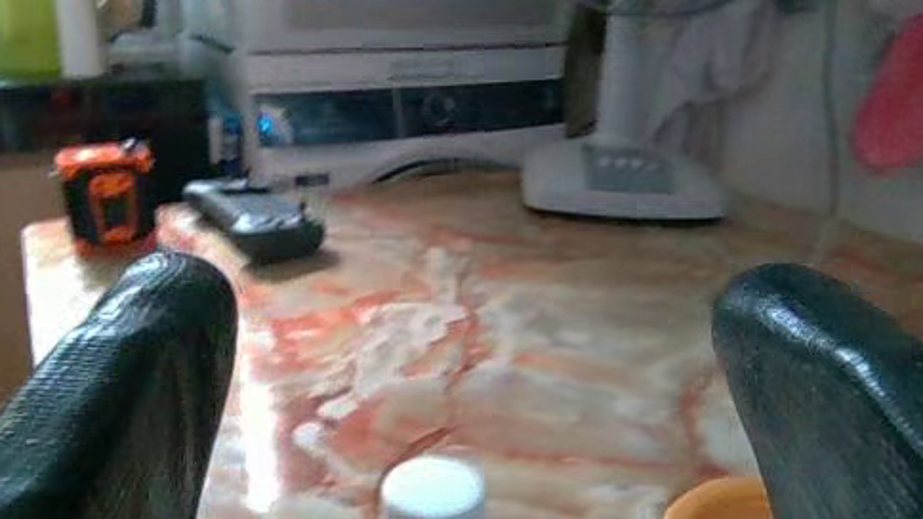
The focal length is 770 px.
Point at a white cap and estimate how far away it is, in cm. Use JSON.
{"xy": [433, 497], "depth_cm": 21.6}
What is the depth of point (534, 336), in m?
0.600
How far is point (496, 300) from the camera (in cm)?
66.3
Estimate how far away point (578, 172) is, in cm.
90.0
